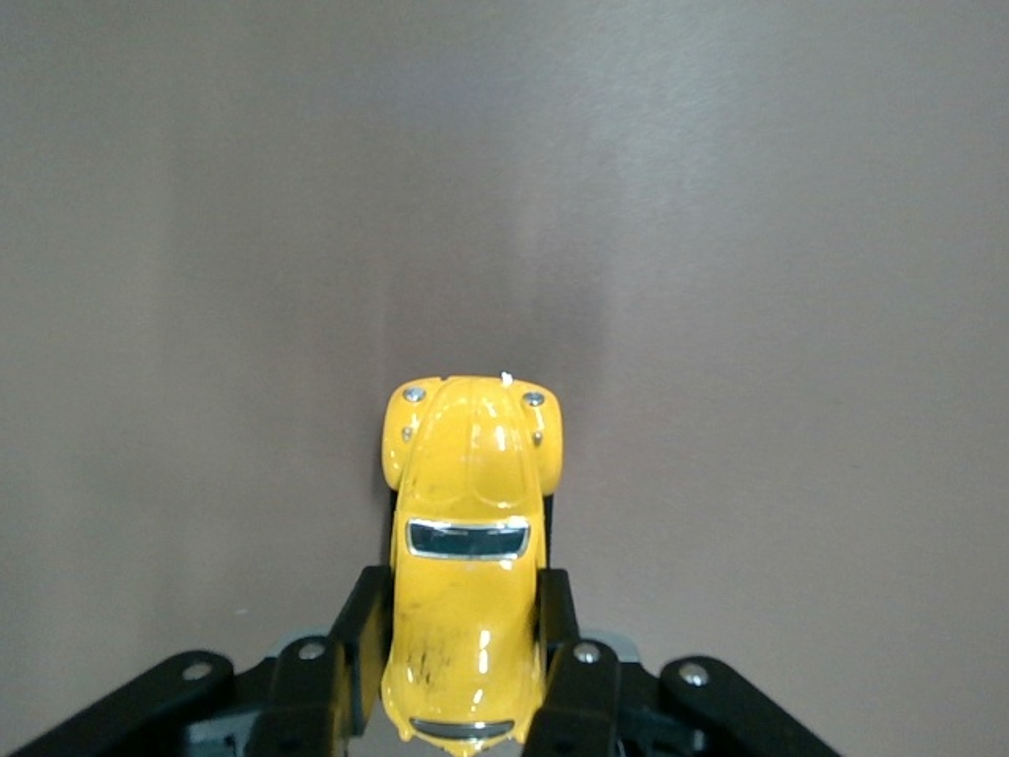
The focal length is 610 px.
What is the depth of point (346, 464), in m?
0.196
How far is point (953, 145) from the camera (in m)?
0.196
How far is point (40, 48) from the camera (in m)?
0.187
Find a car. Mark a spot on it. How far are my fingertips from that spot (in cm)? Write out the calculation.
Where the fingertips would meet: at (468, 603), depth ≈ 16.4 cm
Car: at (470, 544), depth ≈ 14.1 cm
Forward = object depth - fingertip depth = 14.1 - 16.4 = -2.3 cm
Right of the fingertips ≈ 0.2 cm
Down from the fingertips ≈ -2.2 cm
Straight-line distance = √(forward² + right² + down²) = √((-2.3)² + 0.2² + (-2.2)²) = 3.2 cm
